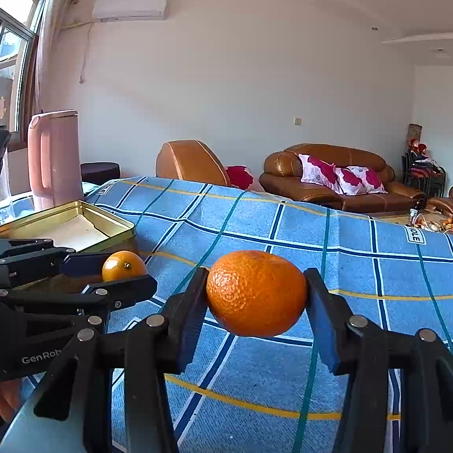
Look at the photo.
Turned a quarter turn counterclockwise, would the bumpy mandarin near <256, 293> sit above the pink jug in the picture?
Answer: Yes
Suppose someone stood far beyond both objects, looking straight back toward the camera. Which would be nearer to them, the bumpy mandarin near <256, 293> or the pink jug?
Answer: The pink jug
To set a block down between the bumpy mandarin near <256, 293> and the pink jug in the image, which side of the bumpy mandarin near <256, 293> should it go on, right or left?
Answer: Left
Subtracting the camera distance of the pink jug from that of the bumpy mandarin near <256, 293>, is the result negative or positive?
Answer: Negative
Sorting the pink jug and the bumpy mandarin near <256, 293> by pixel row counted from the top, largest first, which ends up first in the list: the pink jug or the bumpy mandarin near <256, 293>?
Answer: The bumpy mandarin
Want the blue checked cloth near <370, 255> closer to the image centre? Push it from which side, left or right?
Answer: Right
